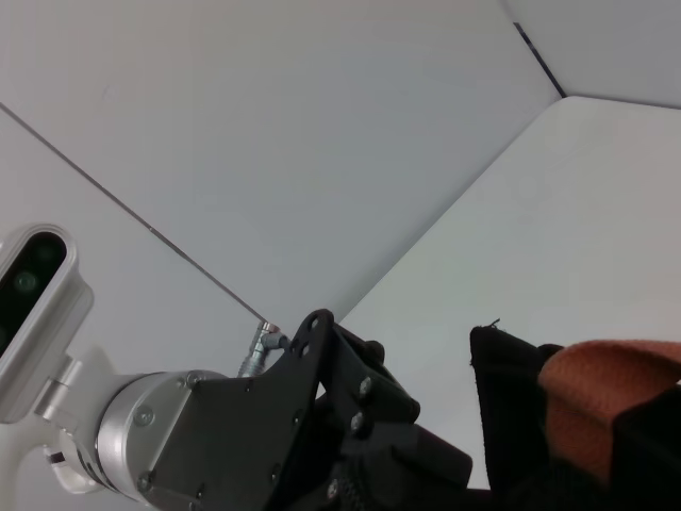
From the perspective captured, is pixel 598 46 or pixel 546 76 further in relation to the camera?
pixel 546 76

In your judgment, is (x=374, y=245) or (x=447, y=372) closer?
(x=447, y=372)

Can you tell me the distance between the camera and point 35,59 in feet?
1.891

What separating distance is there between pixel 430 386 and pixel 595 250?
18.3 cm

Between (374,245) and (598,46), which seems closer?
(598,46)

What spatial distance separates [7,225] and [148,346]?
0.612ft

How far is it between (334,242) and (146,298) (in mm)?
215

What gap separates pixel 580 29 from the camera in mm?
660

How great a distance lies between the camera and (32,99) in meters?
0.585

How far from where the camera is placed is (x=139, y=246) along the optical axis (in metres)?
0.663

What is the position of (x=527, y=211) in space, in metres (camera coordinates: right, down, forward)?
(0.181, -0.046, 0.653)

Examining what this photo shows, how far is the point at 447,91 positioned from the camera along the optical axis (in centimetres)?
73.6

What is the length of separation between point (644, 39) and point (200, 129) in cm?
42.6

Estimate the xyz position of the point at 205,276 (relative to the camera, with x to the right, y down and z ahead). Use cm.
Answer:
(-15.4, 2.1, 70.0)

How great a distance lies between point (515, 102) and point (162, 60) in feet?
1.338

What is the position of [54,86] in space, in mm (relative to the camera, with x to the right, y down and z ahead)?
(-265, -154, 589)

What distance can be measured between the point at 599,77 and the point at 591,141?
0.088 meters

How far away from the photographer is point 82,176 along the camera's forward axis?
62.1 centimetres

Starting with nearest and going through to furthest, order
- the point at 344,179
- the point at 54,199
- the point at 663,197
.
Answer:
the point at 663,197 < the point at 54,199 < the point at 344,179

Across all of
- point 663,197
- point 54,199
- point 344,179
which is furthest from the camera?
point 344,179

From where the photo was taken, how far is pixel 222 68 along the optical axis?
25.10 inches

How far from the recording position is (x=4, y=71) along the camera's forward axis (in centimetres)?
57.1

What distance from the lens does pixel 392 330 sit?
67.1cm
